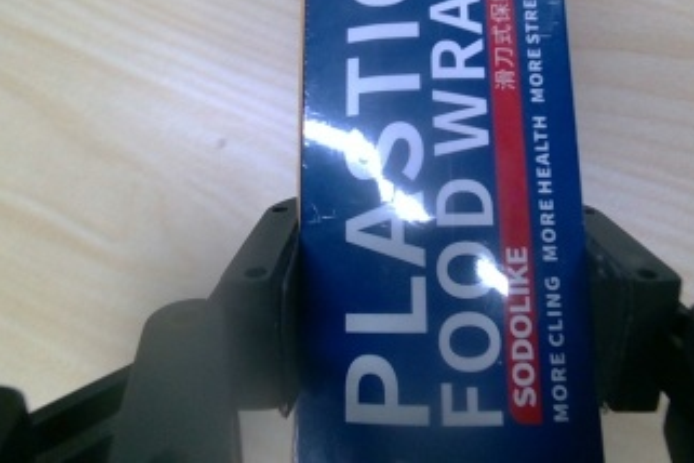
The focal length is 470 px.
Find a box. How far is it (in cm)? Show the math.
Pixel: (448, 371)
Opposite edges: (301, 203), (580, 203)
Size in pixels = 580 - 301 = 279 px
Physical size: about 4.4 cm
Distance from the camera = focal length * physical size / size in pixels = 470 * 4.4 / 279 = 7.4 cm
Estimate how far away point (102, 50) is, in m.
0.180
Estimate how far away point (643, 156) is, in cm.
14.8
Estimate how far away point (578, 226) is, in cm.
7.2
